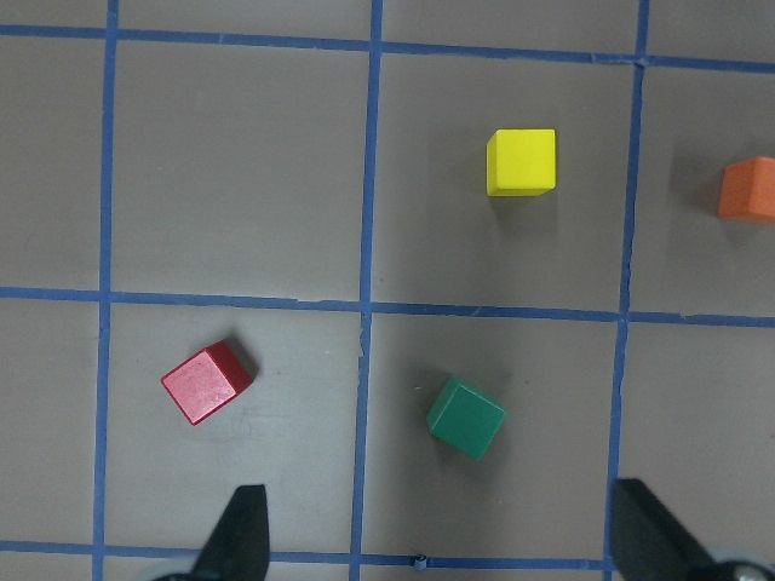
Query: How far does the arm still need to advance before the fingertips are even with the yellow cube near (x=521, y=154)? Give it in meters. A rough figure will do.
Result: 0.33 m
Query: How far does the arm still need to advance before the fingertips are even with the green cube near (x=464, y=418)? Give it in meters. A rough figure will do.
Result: 0.31 m
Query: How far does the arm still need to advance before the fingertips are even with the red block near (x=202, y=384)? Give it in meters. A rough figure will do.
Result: 0.30 m
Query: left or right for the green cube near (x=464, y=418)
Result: right
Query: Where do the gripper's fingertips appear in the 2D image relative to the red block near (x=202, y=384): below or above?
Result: below
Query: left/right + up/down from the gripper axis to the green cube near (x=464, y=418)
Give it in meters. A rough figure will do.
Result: right 0.05 m, then down 0.08 m
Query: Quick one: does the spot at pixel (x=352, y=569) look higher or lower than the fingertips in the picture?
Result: lower
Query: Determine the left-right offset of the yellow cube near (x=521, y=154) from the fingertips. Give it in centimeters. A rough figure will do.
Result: right 9 cm
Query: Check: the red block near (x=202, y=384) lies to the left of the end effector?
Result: yes
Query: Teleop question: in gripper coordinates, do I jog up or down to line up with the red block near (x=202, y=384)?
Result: down
